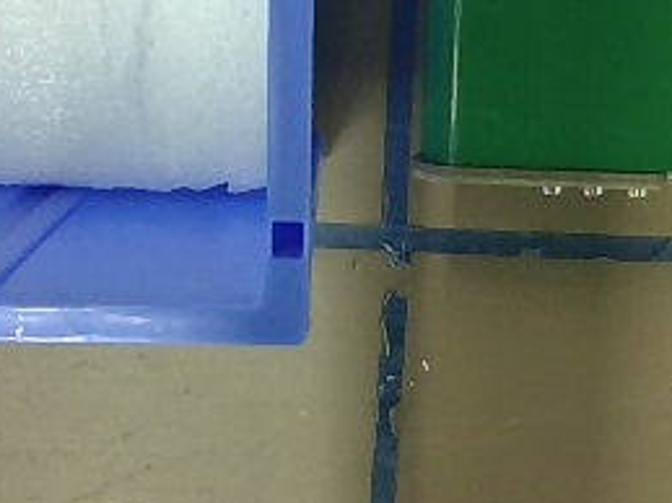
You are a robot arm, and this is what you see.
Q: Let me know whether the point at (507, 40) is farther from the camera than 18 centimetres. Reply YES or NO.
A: YES.
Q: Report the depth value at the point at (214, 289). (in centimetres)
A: About 34.2 centimetres.
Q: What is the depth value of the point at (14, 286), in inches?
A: About 13.5 inches.
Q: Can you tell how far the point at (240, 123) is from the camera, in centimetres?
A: About 42.4 centimetres.
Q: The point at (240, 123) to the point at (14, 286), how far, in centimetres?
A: About 11.2 centimetres.
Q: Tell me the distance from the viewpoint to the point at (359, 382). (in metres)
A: About 0.482 metres.
